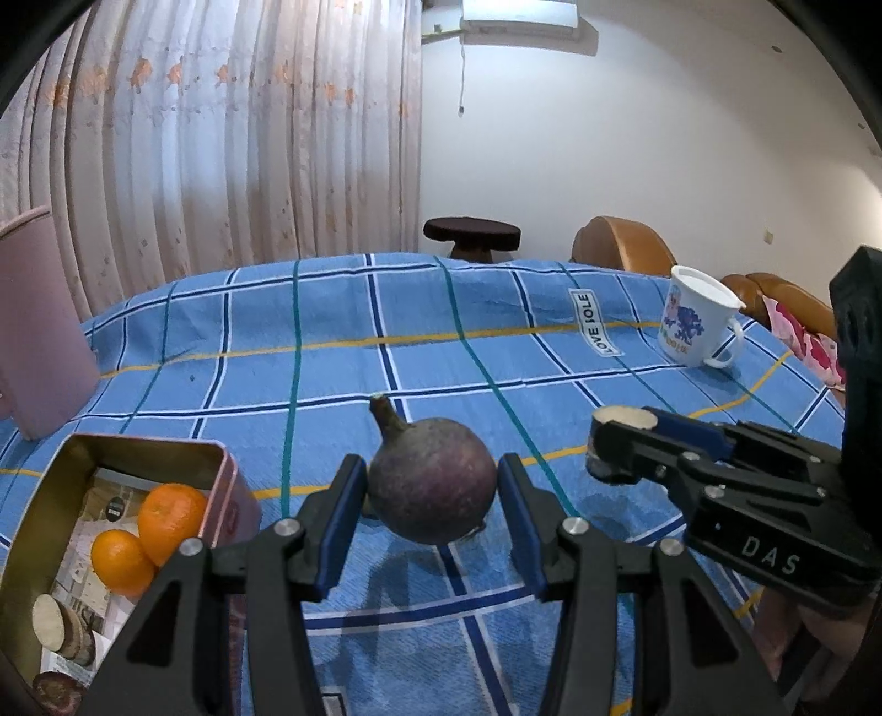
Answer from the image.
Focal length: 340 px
(1) If this photo were rotated 180 degrees, would the white mug end up to the left or right of the dark brown round fruit at (433, 471)?
(A) right (B) left
Solution: (B) left
(2) Towing the white mug and the dark brown round fruit at (433, 471) away from the lens together, is the white mug the trailing one?
(A) no (B) yes
Solution: (A) no
(3) In this photo, which way should my eyes move to go from the white mug to the dark brown round fruit at (433, 471), right or left?
(A) left (B) right
Solution: (A) left
(4) If a sensor reports each object's distance from the lens in meters, which reading would be lower, the white mug or the dark brown round fruit at (433, 471)?
(A) the white mug (B) the dark brown round fruit
Solution: (B) the dark brown round fruit
